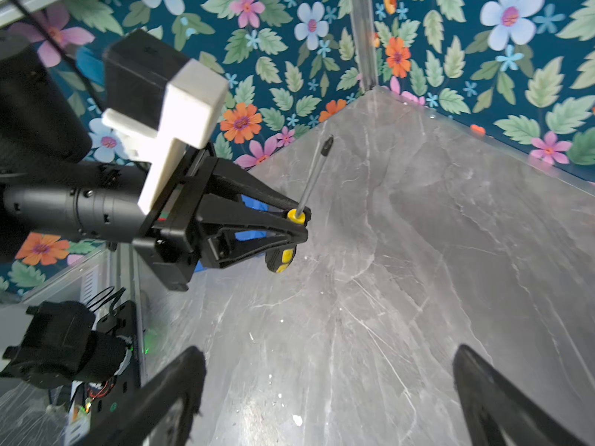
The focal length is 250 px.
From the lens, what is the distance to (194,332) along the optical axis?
44.6 centimetres

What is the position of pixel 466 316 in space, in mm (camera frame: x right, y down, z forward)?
(221, 115, 309)

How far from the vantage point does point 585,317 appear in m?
0.260

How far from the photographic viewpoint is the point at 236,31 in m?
0.538

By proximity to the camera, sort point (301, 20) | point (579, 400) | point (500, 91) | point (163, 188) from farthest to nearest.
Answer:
point (301, 20) > point (500, 91) > point (579, 400) > point (163, 188)

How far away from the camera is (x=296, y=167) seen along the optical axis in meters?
0.591

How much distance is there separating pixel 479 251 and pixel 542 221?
0.336 ft

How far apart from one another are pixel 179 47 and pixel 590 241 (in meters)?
0.755

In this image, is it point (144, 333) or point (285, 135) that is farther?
point (285, 135)

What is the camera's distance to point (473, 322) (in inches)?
11.90

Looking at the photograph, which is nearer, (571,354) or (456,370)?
(456,370)

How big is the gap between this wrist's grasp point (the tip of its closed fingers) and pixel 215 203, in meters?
0.123

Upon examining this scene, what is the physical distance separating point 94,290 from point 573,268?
0.841 meters

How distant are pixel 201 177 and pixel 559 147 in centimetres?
53.2

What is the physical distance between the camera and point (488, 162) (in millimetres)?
416

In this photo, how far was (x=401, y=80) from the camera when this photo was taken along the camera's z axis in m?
0.608

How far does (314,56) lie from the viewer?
627mm

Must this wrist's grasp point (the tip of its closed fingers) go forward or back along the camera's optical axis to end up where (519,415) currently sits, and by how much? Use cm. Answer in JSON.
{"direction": "back", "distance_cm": 3.6}

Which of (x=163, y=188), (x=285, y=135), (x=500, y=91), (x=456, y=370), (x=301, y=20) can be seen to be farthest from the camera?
(x=285, y=135)

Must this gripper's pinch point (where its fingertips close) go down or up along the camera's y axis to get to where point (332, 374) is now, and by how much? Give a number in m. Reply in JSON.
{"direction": "down", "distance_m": 0.140}

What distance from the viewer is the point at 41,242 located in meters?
0.598

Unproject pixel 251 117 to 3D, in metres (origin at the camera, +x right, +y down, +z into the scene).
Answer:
(-0.113, -0.254, 0.651)

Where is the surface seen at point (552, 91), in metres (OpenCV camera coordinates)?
(0.386, -0.187, 0.332)

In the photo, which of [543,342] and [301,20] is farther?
[301,20]

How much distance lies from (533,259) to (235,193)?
0.394 meters

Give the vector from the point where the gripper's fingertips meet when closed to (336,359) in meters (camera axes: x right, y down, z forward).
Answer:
(0.045, 0.126, 0.246)

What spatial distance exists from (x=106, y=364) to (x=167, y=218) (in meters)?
0.387
